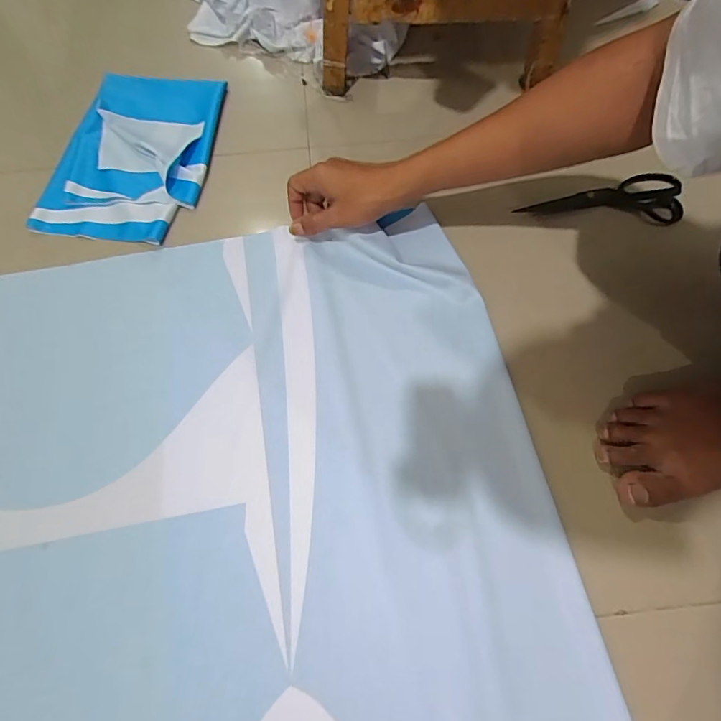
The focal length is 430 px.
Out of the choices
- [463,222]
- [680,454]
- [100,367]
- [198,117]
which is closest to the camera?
[680,454]

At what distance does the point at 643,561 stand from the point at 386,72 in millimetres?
714

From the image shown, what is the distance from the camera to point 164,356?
0.495 meters

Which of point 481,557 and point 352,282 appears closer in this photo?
point 481,557

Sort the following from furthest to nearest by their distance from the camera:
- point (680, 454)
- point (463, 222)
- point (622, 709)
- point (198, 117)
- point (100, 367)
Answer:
point (198, 117)
point (463, 222)
point (100, 367)
point (680, 454)
point (622, 709)

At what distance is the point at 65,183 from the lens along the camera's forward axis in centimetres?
56.1

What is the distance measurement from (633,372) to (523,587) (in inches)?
10.19

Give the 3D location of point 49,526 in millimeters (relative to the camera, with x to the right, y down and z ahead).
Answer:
(-298, 159, 414)

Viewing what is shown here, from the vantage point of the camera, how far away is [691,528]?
41.2cm

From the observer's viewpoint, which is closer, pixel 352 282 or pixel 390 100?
pixel 352 282

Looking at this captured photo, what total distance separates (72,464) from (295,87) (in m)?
0.593

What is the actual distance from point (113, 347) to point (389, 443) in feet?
1.082

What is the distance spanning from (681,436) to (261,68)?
0.739 meters

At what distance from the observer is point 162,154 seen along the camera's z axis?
1.863 ft

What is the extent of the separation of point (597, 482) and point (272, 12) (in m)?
0.780

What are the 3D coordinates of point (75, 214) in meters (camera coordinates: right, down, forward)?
(-0.365, -0.187, 0.554)

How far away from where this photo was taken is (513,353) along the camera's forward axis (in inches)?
18.95

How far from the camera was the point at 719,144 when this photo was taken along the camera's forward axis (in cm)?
26.7

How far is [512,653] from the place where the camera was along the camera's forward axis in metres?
0.372

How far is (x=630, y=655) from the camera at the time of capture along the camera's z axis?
37.6cm

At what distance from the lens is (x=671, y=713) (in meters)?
0.364

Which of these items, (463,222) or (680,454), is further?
(463,222)

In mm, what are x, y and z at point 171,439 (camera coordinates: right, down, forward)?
(-195, 81, 447)
